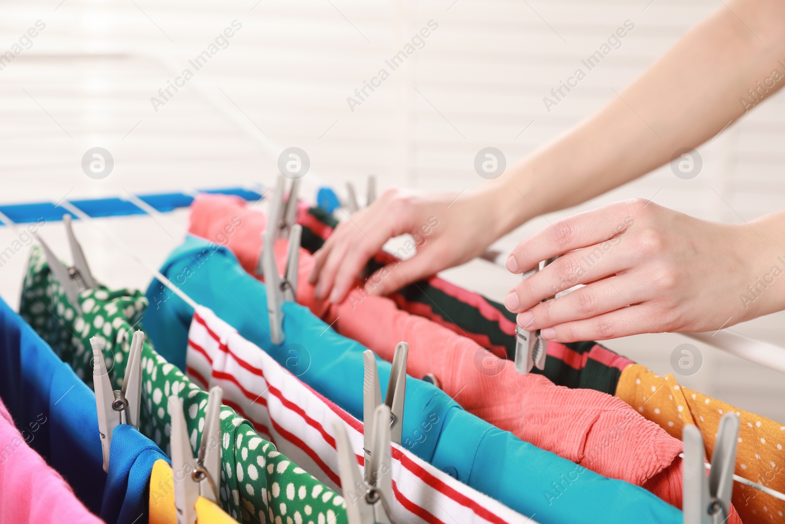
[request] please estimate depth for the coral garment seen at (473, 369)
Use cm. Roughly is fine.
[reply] Approximately 71 centimeters.
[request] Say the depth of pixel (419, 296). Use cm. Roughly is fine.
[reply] It's about 86 centimeters away.
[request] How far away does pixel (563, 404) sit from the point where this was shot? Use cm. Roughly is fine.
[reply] Somewhere near 66 centimeters.
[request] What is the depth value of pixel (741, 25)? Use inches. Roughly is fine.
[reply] It's roughly 32 inches from the lens.
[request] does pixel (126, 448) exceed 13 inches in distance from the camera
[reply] Yep
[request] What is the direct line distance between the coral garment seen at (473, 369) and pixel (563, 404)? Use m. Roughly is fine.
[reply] Estimated: 0.08 meters.
